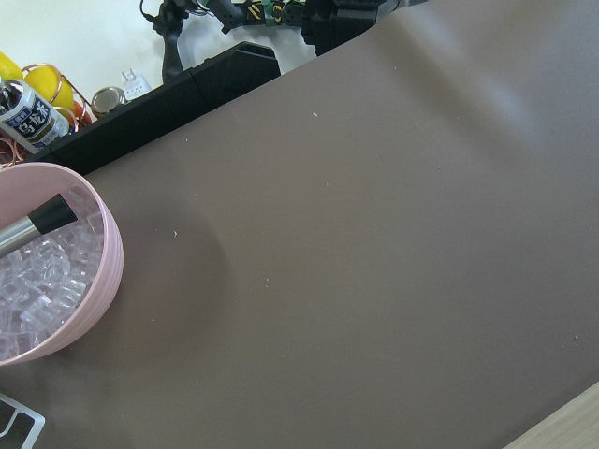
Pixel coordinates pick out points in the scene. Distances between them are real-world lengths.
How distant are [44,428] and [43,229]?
202 millimetres

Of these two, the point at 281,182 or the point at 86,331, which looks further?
the point at 281,182

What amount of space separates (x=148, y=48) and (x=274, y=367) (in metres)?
0.56

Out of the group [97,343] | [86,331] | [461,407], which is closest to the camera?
[461,407]

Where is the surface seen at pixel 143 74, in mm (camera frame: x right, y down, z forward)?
(-245, -240, 684)

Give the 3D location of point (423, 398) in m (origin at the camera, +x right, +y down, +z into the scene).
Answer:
(0.114, 0.159, 0.400)

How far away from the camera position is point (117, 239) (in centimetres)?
42.7

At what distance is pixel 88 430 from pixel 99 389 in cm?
3.9

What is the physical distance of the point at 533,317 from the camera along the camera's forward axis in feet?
1.35

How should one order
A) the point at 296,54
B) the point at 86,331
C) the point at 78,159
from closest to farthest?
1. the point at 86,331
2. the point at 78,159
3. the point at 296,54

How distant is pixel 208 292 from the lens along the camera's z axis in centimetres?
46.6

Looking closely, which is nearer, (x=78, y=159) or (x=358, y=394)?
(x=358, y=394)

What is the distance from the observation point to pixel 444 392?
39.9 centimetres

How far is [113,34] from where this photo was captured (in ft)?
2.38

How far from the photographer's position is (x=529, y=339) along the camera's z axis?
406mm

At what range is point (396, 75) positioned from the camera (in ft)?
1.75

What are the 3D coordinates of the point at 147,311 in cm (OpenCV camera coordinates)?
(-16.4, 9.2, 46.8)

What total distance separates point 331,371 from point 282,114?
306 millimetres

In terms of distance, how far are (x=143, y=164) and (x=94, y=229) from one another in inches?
5.00

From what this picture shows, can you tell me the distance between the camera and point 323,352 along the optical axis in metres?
0.43

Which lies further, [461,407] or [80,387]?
[80,387]

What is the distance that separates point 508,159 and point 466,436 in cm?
28.6

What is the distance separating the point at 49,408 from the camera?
0.44 m
